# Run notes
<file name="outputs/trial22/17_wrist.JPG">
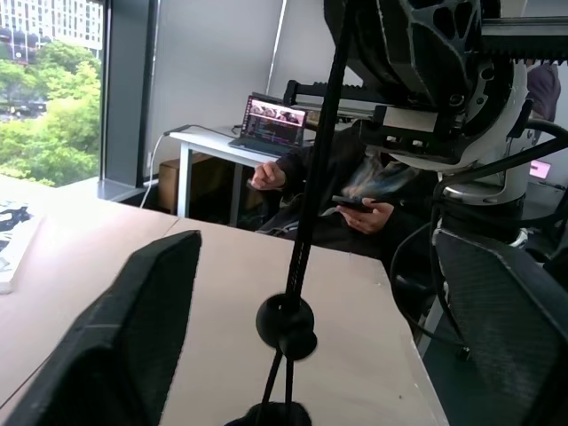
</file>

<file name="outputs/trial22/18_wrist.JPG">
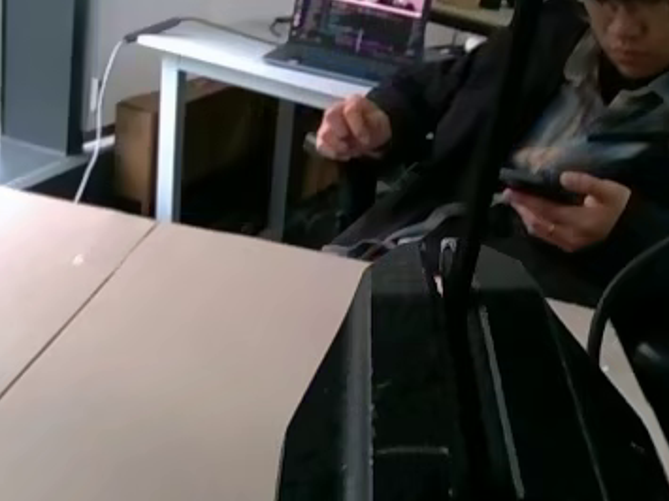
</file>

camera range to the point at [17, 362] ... 45 centimeters
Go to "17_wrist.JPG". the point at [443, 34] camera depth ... 10 centimeters
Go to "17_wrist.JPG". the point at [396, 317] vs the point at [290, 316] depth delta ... 38 centimeters
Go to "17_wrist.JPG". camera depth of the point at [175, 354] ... 8 centimeters
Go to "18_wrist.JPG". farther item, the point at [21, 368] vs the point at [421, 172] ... the point at [421, 172]
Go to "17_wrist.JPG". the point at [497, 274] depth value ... 7 centimeters
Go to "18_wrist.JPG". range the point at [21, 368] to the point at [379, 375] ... 42 centimeters
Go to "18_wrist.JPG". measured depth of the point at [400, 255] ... 9 centimeters
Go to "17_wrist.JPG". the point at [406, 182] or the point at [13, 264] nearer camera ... the point at [13, 264]
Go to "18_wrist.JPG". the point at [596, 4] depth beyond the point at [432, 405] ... 79 centimeters
